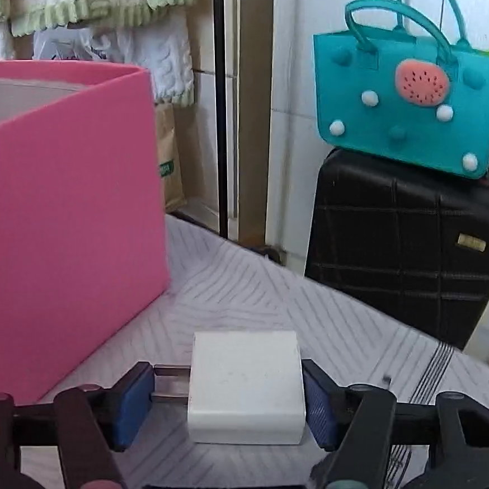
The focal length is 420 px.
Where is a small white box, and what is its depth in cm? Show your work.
Position in the image: (245, 393)
Edges: (189, 388), (302, 388)
Apparent span = 302 - 189 = 113 px
Actual span: about 3.6 cm
Depth = focal length * actual span / apparent span = 420 * 3.6 / 113 = 13.4 cm
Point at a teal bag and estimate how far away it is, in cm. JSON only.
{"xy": [397, 94], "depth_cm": 56.6}
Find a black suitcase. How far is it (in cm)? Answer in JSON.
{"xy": [419, 244], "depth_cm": 63.5}
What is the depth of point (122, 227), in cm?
16.8
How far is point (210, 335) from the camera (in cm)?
14.5
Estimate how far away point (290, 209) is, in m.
1.056
